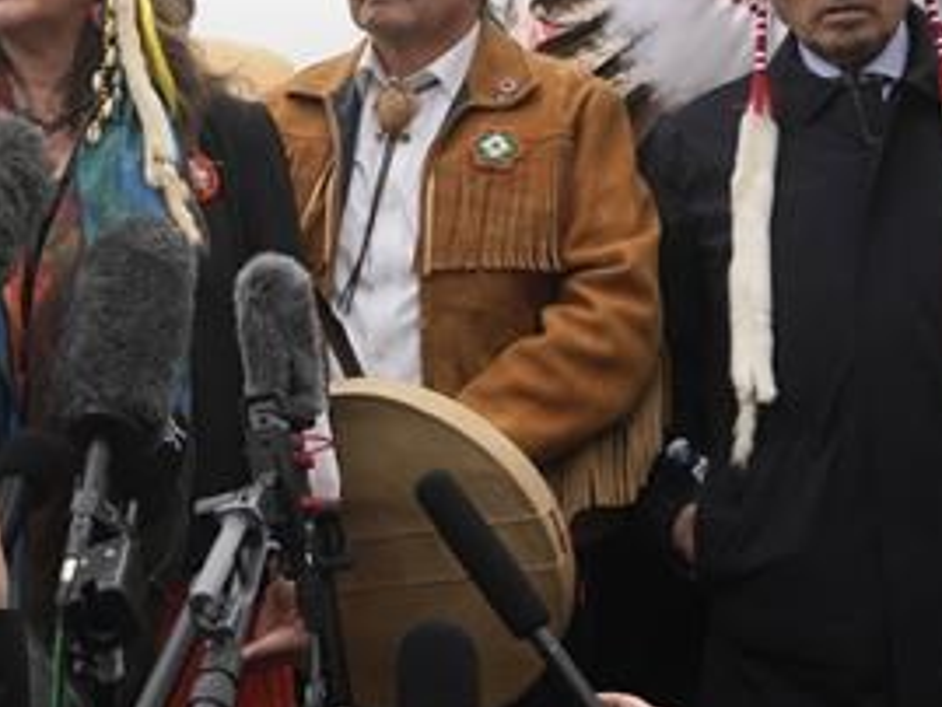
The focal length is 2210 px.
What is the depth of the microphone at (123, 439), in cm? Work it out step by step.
Edges: (123, 221), (96, 625)
Actual size across the view ≈ 30.9 cm
Size in the image = √((123 - 96)² + (625 - 221)²) = 405 px
Depth = focal length × actual size / size in the image = 2210 × 30.9 / 405 = 168.6 cm
